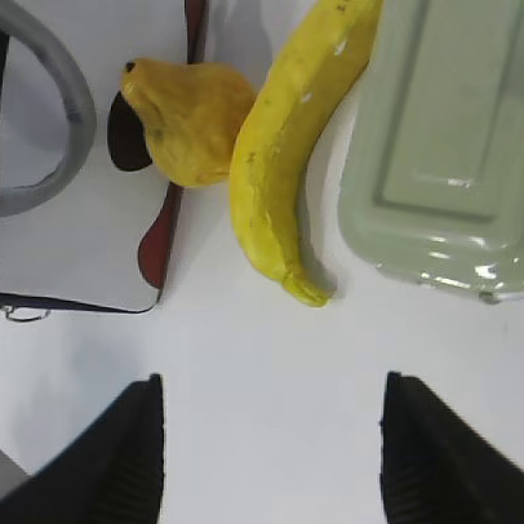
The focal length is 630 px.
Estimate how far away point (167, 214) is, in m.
0.439
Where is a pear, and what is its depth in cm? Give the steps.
Pixel: (189, 119)
Edge pixels: (183, 185), (190, 64)
Size in pixels = √((190 - 183)² + (185 - 64)²) = 121 px
Actual size ≈ 7.0 cm
Distance from the camera = focal length · actual size / size in pixels = 630 · 7.0 / 121 = 36.4 cm
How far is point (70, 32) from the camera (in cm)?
38.1
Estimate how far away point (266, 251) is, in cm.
34.4
